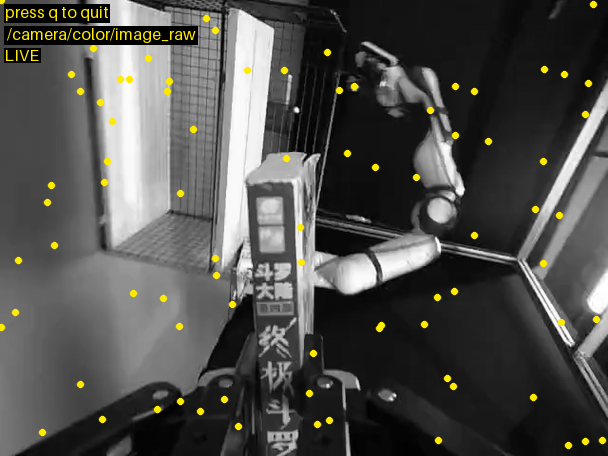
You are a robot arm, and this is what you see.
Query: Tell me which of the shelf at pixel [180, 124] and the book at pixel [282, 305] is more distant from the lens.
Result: shelf
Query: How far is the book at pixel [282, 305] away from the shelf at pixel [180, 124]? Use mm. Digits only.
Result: 525
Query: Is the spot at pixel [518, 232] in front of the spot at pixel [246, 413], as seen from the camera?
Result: No
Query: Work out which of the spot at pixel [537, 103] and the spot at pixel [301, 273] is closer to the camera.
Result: spot at pixel [301, 273]
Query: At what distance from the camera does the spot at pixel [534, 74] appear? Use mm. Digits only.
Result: 1486
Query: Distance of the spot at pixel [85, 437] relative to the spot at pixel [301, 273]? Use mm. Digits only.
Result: 71
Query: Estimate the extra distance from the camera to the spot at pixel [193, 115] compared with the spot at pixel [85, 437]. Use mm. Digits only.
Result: 491
